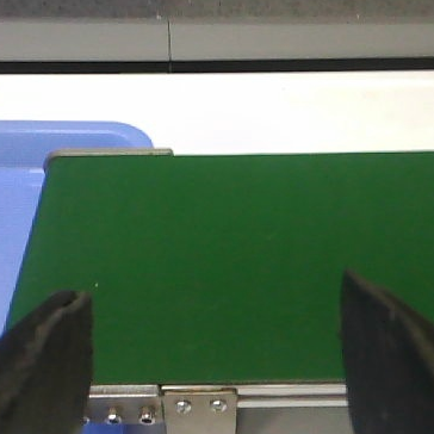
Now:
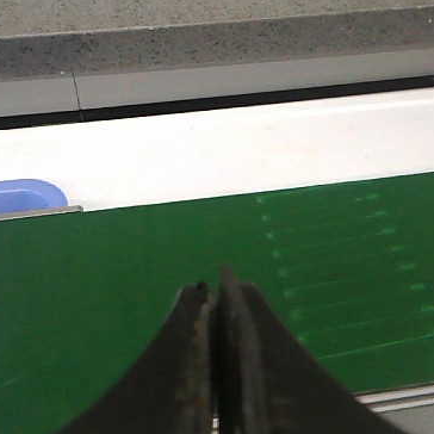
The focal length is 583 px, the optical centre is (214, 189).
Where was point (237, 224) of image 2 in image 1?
[340, 183]
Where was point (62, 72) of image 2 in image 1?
[158, 16]
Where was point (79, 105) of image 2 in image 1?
[170, 55]
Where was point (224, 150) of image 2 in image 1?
[318, 113]
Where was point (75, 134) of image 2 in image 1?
[163, 83]
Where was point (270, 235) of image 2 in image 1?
[375, 198]
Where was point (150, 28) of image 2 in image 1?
out of view
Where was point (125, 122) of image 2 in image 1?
[215, 76]
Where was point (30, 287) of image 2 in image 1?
[118, 224]
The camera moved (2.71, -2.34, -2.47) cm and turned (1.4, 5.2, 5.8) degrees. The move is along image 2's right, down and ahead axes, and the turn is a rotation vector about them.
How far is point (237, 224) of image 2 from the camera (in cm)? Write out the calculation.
Same point in image 1: (340, 183)
Lens distortion: small
Corrected for the turn = (340, 183) rotated by (-1.4, -5.2, -5.8) degrees = (285, 187)
Parallax in x = 285 - 237 = 48 px
Pixels from centre = 285 - 214 = 71 px
Depth = (focal length × move right - pixels from centre × move ahead) / parallax = (583 × 2.71 - 71 × (-2.47)) / 48 = (1579.93 - (-175.37)) / 48 = 1755.3 / 48 = 36.6 cm
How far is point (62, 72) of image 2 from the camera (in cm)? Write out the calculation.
Same point in image 1: (158, 16)
Lens distortion: small
Corrected for the turn = (158, 16) rotated by (-1.4, -5.2, -5.8) degrees = (88, 38)
Parallax in y = 38 - 72 = -34 px
Pixels from centre = 38 - 189 = -151 px
Depth = (focal length × move down - pixels from centre × move ahead) / parallax = (583 × (-2.34) - (-151) × (-2.47)) / (-34) = (-1364.22 - 372.97) / (-34) = -1737.19 / (-34) = 51.1 cm
